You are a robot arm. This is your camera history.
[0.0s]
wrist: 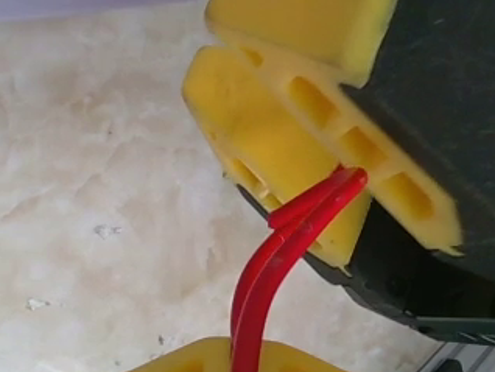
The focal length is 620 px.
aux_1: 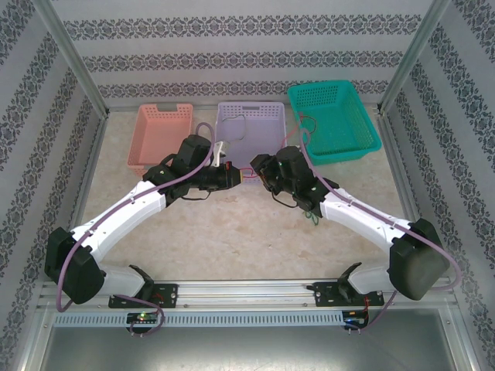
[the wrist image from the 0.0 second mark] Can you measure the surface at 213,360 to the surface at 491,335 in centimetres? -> 7.6
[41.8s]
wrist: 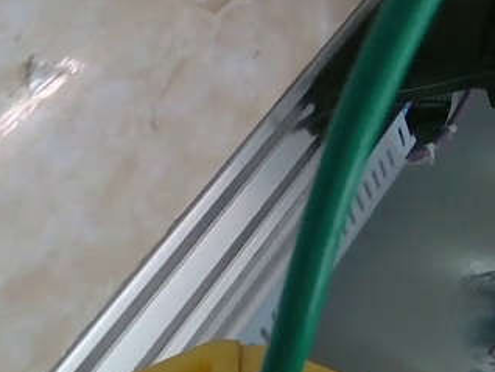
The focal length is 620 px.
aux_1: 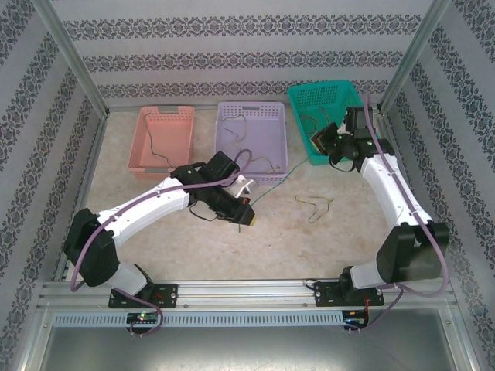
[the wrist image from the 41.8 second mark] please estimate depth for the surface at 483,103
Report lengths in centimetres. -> 53.2
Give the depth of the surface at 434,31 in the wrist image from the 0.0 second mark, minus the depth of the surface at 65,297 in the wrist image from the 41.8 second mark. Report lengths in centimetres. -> -17.3
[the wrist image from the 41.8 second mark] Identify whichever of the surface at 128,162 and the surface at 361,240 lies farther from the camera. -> surface at 361,240
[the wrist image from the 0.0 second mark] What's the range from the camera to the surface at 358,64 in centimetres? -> 9.1
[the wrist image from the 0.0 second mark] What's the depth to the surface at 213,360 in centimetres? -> 8.6
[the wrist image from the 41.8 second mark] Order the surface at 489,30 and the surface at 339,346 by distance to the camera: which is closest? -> surface at 489,30
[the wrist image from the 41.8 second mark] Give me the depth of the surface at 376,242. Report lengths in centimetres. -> 45.0
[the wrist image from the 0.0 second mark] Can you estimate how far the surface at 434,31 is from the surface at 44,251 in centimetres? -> 25.2
